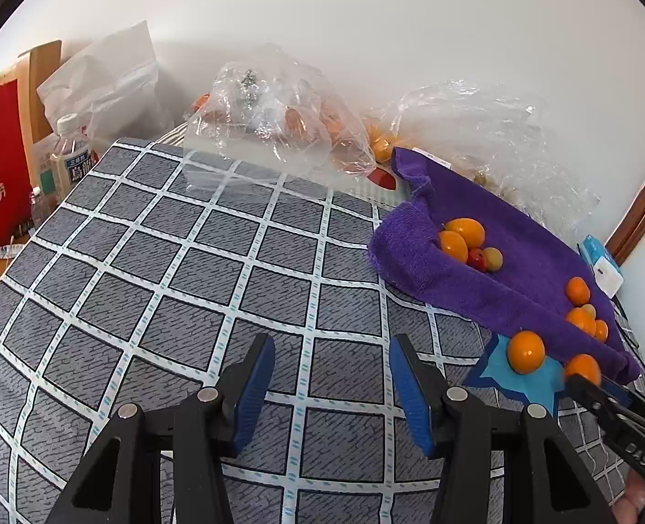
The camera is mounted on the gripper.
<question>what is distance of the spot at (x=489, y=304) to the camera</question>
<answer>Roughly 17.4 centimeters.</answer>
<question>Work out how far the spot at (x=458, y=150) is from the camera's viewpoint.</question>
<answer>Roughly 36.4 centimeters.</answer>
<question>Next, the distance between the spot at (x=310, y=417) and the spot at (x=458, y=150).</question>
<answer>Roughly 40.4 centimeters.</answer>
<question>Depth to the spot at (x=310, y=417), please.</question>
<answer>Roughly 11.2 centimeters.</answer>
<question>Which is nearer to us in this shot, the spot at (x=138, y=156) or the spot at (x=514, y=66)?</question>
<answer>The spot at (x=138, y=156).</answer>
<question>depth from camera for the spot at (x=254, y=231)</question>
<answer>Roughly 18.8 centimeters.</answer>
